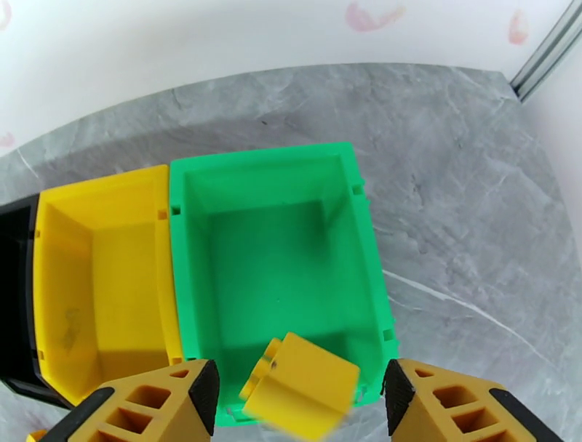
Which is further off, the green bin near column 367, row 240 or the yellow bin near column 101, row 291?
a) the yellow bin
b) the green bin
a) the yellow bin
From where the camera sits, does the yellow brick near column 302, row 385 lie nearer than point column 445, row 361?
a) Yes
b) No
a) Yes
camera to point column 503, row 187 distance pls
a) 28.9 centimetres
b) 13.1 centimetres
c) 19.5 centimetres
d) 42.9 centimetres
a) 28.9 centimetres
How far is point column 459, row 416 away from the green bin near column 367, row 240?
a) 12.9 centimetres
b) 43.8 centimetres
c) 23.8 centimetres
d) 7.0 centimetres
a) 12.9 centimetres
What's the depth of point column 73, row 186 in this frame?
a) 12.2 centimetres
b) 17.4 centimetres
b) 17.4 centimetres
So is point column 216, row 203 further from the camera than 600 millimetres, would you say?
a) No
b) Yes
a) No
